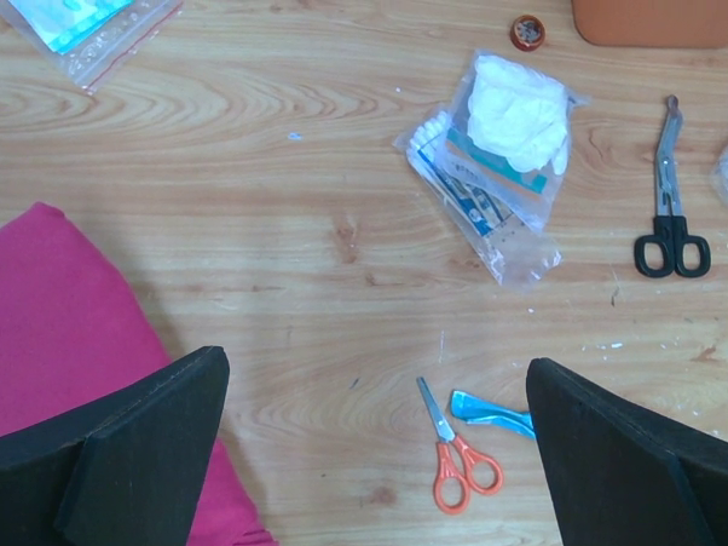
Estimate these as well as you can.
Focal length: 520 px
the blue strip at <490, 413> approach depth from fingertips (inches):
3.4
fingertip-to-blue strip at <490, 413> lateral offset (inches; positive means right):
3.0
